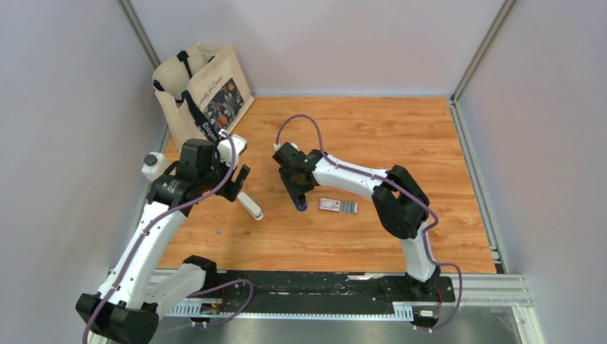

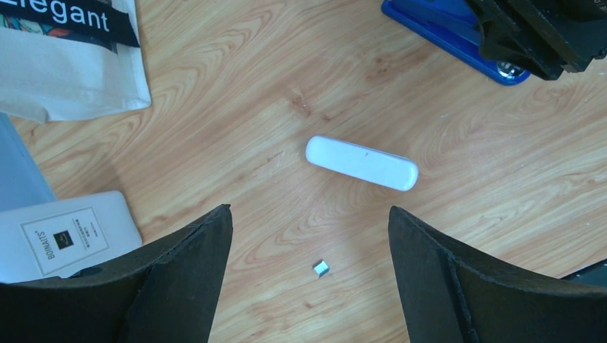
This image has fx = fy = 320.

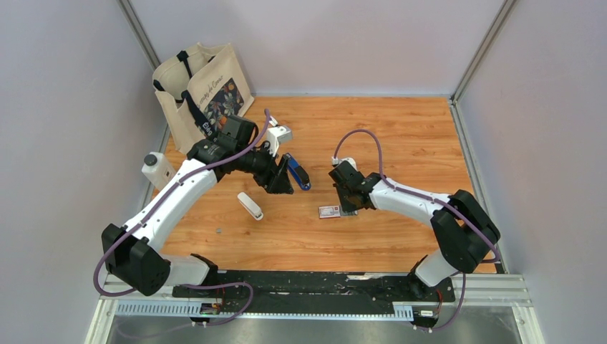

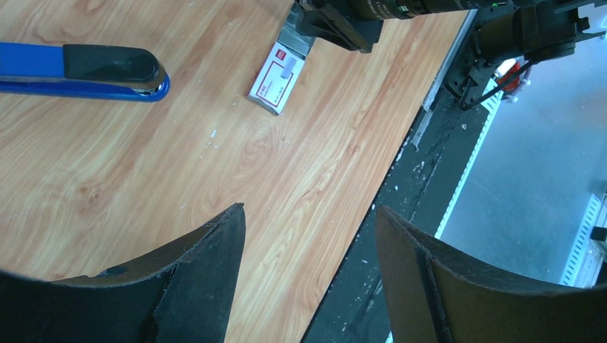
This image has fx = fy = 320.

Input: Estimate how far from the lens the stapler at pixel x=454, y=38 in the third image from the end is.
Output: 29.2 cm.
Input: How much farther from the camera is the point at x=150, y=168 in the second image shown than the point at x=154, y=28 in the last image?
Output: 7.1 cm.
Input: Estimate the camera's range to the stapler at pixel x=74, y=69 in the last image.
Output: 23.8 cm.
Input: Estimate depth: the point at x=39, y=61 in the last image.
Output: 23.5 cm.
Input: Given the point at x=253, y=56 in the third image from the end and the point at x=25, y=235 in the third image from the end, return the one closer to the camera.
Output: The point at x=25, y=235 in the third image from the end.
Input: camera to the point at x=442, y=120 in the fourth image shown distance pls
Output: 45.5 cm.
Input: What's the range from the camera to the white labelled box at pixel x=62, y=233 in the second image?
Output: 29.3 cm.
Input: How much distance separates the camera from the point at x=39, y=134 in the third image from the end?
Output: 40.0 cm.
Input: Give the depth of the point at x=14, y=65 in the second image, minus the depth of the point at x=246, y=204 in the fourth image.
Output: -9.9 cm.
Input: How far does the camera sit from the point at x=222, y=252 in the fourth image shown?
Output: 11.1 cm.
